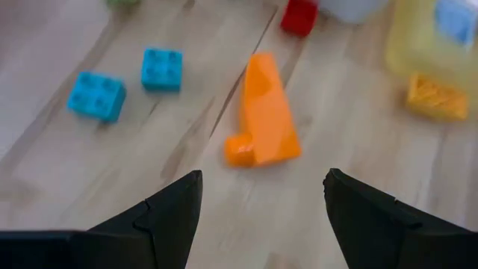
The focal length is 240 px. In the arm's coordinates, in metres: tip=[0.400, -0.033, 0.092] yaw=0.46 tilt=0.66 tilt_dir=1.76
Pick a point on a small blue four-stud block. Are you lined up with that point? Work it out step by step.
Small blue four-stud block: at (98, 93)
Spot straight below the gripper: (228, 192)
Offset right in the image ≈ -0.107 m
Offset up in the image ≈ 0.072 m
Image right, in the arm's axes = (cos(yaw), sin(yaw)) = (cos(0.46), sin(0.46)) = (0.896, 0.444)
Image up, in the arm's axes = (-sin(yaw), cos(yaw)) = (-0.444, 0.896)
Move = offset right × image right + offset up × image up = -0.107 × (0.896, 0.444) + 0.072 × (-0.444, 0.896) = (-0.128, 0.017) m
New position = tip + move = (0.400, -0.033) + (-0.128, 0.017) = (0.272, -0.016) m
Distance to move = √((-0.128)² + 0.017²) = 0.129 m
Lined up (within 0.02 m)? 0.129 ≥ 0.02, so no
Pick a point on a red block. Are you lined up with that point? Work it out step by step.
Red block: at (299, 18)
Spot straight below the gripper: (228, 192)
Offset right in the image ≈ 0.066 m
Offset up in the image ≈ 0.171 m
Image right, in the arm's axes = (cos(yaw), sin(yaw)) = (cos(0.46), sin(0.46)) = (0.896, 0.444)
Image up, in the arm's axes = (-sin(yaw), cos(yaw)) = (-0.444, 0.896)
Move = offset right × image right + offset up × image up = 0.066 × (0.896, 0.444) + 0.171 × (-0.444, 0.896) = (-0.017, 0.183) m
New position = tip + move = (0.400, -0.033) + (-0.017, 0.183) = (0.383, 0.150) m
Distance to move = √((-0.017)² + 0.183²) = 0.184 m
Lined up (within 0.02 m)? 0.184 ≥ 0.02, so no
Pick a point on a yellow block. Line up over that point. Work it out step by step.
Yellow block: at (435, 100)
Spot straight below the gripper: (228, 192)
Offset right in the image ≈ 0.214 m
Offset up in the image ≈ 0.095 m
Image right, in the arm's axes = (cos(yaw), sin(yaw)) = (cos(0.46), sin(0.46)) = (0.896, 0.444)
Image up, in the arm's axes = (-sin(yaw), cos(yaw)) = (-0.444, 0.896)
Move = offset right × image right + offset up × image up = 0.214 × (0.896, 0.444) + 0.095 × (-0.444, 0.896) = (0.150, 0.180) m
New position = tip + move = (0.400, -0.033) + (0.150, 0.180) = (0.550, 0.147) m
Distance to move = √(0.150² + 0.180²) = 0.234 m
Lined up already (within 0.02 m)? 0.234 ≥ 0.02, so no
